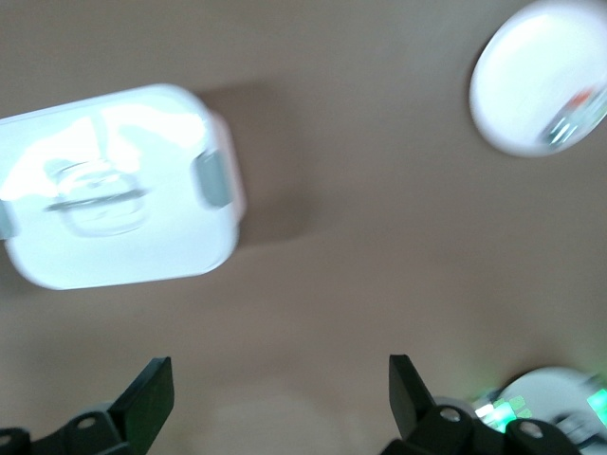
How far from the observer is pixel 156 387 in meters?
0.133

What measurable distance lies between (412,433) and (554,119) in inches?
22.08

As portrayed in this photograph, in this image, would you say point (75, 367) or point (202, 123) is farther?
point (75, 367)

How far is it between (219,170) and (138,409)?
357 millimetres

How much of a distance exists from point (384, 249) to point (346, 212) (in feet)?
0.288

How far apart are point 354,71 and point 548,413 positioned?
0.599 m

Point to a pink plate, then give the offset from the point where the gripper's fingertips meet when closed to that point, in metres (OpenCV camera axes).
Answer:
[532,76], offset (0.325, -0.271, 0.338)

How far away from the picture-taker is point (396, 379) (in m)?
0.135

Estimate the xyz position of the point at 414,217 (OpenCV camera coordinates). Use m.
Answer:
(0.173, -0.018, 0.580)

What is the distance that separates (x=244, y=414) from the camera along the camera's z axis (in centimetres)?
74.1

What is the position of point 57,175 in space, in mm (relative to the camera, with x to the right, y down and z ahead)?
(-323, -69, 474)

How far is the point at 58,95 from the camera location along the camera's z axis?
599 millimetres

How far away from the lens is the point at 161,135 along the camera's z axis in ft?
1.454

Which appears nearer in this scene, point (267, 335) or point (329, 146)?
point (329, 146)

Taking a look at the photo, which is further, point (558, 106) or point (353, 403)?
point (353, 403)

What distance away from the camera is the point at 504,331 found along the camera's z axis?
0.614 metres

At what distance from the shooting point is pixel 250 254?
636mm

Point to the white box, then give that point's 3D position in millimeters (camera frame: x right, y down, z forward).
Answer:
(113, 180), at (-246, -62, 467)

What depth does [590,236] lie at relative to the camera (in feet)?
1.811
